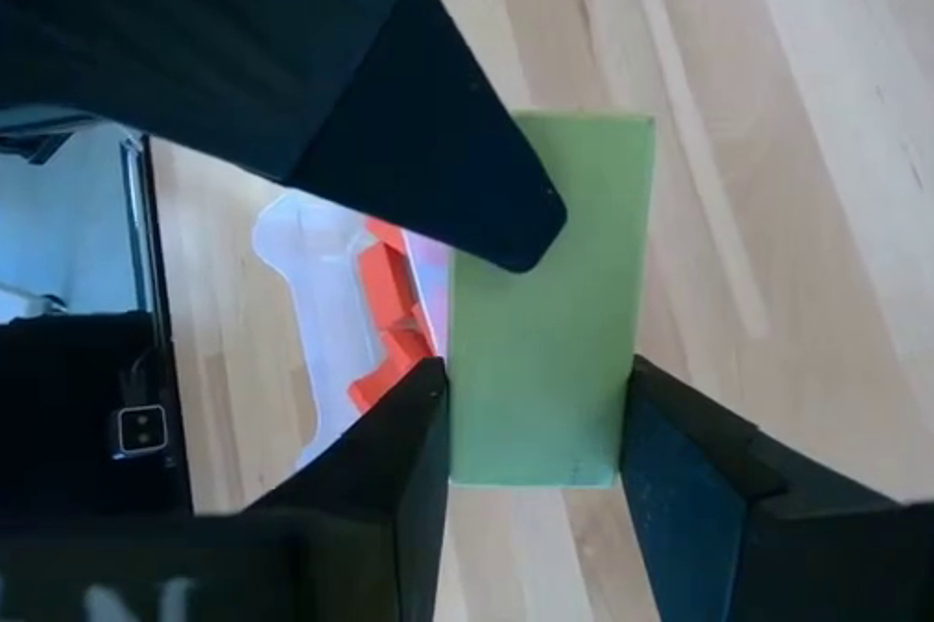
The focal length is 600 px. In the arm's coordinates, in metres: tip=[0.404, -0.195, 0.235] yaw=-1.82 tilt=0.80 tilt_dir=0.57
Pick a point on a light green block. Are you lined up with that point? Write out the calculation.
Light green block: pixel (545, 320)
Spot straight below the gripper: (537, 390)
Error right in the image ≈ 0.011 m
Error up in the image ≈ 0.011 m
Image right, in the arm's axes = (cos(yaw), sin(yaw)) = (cos(-1.82), sin(-1.82)) = (-0.247, -0.969)
Image up, in the arm's axes = (-sin(yaw), cos(yaw)) = (0.969, -0.247)
Move = error right × image right + error up × image up = 0.011 × (-0.247, -0.969) + 0.011 × (0.969, -0.247) = (0.008, -0.013) m
New position = tip + move = (0.404, -0.195) + (0.008, -0.013) = (0.412, -0.208) m
Length of the move = √(0.008² + (-0.013)²) = 0.015 m
Lined up (within 0.02 m)? 0.015 < 0.02, so yes
